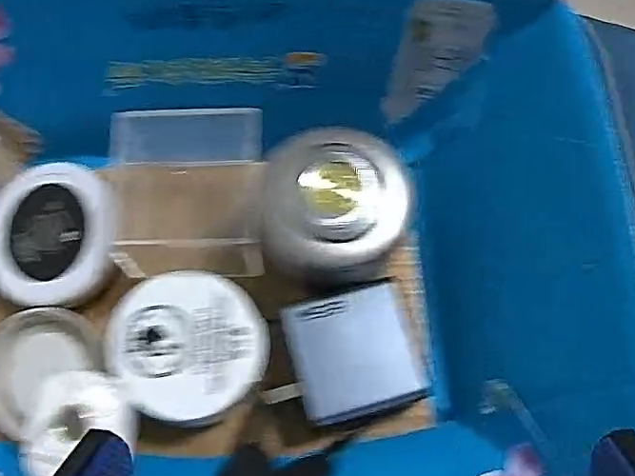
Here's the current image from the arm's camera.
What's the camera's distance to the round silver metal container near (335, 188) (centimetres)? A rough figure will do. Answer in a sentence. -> The depth of the round silver metal container near (335, 188) is 25 centimetres.
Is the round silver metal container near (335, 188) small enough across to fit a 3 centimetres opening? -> No
